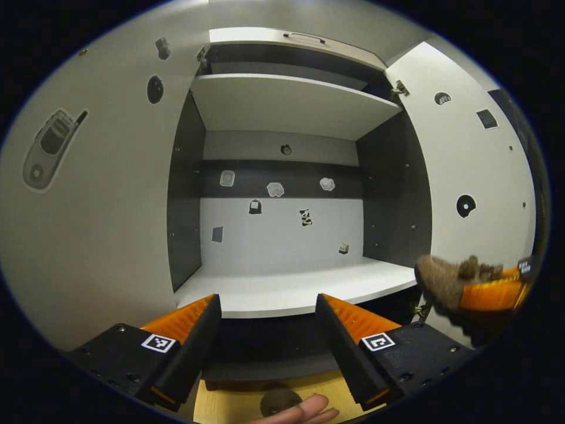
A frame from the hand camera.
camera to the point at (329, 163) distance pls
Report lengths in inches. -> About 21.2 inches from the camera.
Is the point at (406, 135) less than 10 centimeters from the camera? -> no
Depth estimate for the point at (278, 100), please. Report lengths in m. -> 0.360 meters or so.
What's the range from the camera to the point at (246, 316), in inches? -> 8.4 inches from the camera.
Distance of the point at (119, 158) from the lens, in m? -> Close to 0.097 meters.
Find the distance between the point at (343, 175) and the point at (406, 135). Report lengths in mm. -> About 246 millimeters apart.
